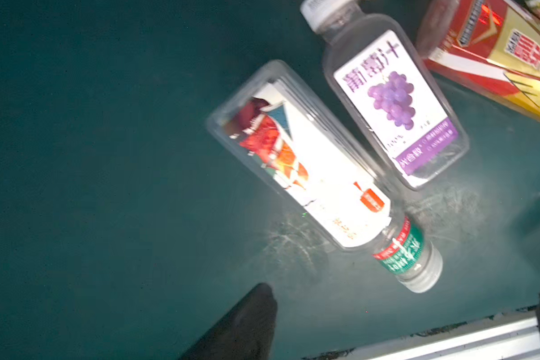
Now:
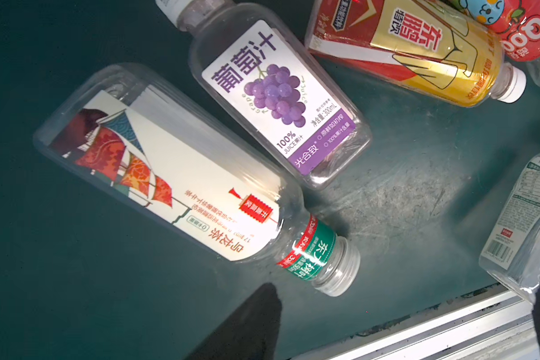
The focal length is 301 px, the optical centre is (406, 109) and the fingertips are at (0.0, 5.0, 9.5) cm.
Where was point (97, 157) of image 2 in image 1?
[257, 141]
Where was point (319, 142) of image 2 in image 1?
[423, 145]
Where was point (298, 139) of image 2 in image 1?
[406, 141]
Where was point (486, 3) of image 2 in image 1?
out of view
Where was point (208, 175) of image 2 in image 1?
[339, 167]
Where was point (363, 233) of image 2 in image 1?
[439, 236]
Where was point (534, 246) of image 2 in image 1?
out of view
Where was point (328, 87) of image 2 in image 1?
[438, 96]
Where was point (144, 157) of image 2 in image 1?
[292, 145]
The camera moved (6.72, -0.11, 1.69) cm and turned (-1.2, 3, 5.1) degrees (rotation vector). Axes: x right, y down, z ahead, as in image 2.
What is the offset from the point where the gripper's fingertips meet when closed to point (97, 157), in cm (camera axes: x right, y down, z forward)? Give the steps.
Same point in image 1: (257, 141)
Lens distortion: small
Corrected for the turn = (257, 141) rotated by (1.2, -3, -5.1) degrees = (241, 150)
Shift in x = 241 − 97 = 144 px
Pixels from centre = 241 − 406 = -165 px
Depth = (focal length × move right − pixels from centre × move ahead) / shift = (301 × 6.72 − (-165) × 1.69) / 144 = (2022.72 − (-278.85)) / 144 = 2301.57 / 144 = 16.0 cm
Right of the camera ≈ -16.5 cm
Down from the camera ≈ 2.3 cm
From the fingertips = (right, down, depth) − fingertips = (-16.5, 2.3, 16.0) − (0.0, 5.0, 9.5) = (-16.5, -2.7, 6.5) cm
Between the fingers? no
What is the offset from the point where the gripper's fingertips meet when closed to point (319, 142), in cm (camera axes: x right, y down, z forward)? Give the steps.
Same point in image 1: (423, 145)
Lens distortion: small
Corrected for the turn = (423, 145) rotated by (1.2, -3, -5.1) degrees = (410, 138)
Shift in x = 410 − 319 = 91 px
Pixels from centre = 410 − 406 = 4 px
Depth = (focal length × move right − pixels from centre × move ahead) / shift = (301 × 6.72 − 4 × 1.69) / 91 = (2022.72 − 6.76) / 91 = 2015.96 / 91 = 22.2 cm
Right of the camera = (x − centre x) × depth / focal length = (319 − 406) × 22.2 / 301 = -6.4 cm
Down from the camera = (y − centre y) × depth / focal length = (142 − 109) × 22.2 / 301 = 2.4 cm
From the fingertips = (right, down, depth) − fingertips = (-6.4, 2.4, 22.2) − (0.0, 5.0, 9.5) = (-6.4, -2.6, 12.7) cm
Between the fingers? no
